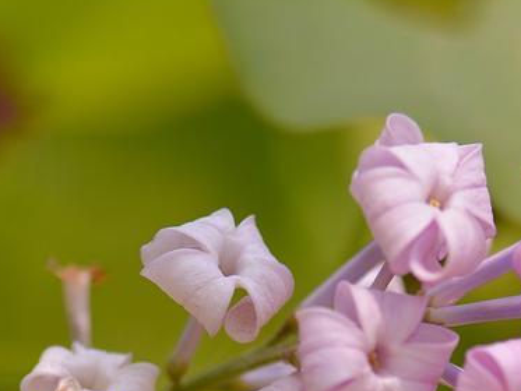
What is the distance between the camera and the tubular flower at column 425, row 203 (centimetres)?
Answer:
14.1 centimetres.
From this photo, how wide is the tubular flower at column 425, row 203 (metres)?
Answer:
0.012 metres.
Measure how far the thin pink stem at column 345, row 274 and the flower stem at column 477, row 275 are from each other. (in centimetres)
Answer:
1.0 centimetres.
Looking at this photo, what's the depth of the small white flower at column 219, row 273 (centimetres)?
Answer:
14.5 centimetres.
